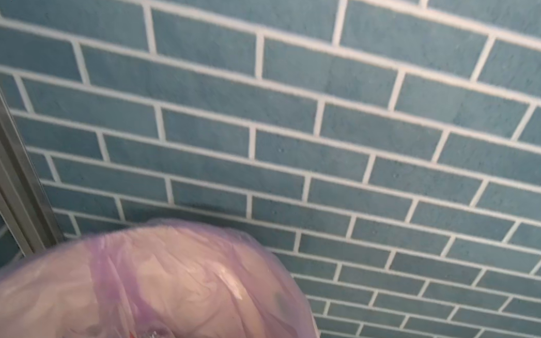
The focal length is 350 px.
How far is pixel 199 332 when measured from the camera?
0.43 meters

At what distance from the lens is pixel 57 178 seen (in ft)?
1.51

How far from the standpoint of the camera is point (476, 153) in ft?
1.07

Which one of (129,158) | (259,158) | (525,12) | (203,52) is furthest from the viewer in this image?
(129,158)

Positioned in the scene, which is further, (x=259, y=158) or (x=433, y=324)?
(x=433, y=324)

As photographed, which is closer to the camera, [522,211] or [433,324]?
[522,211]

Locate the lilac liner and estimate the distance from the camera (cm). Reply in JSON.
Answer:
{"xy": [234, 276], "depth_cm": 35.8}

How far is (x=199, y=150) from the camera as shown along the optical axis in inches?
15.78

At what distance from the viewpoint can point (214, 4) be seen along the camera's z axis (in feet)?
1.05

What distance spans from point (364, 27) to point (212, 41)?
131 millimetres

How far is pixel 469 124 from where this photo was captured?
0.32m

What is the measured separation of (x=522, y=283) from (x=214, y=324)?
0.41 meters

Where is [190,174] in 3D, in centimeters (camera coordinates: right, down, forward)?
(-8.5, 1.0, 42.0)

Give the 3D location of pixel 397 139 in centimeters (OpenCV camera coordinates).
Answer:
(12.9, -2.7, 34.1)

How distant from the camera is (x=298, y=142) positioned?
14.50 inches

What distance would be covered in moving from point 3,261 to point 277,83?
38.1 cm

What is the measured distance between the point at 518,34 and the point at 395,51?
10.0 centimetres

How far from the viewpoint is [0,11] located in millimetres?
366
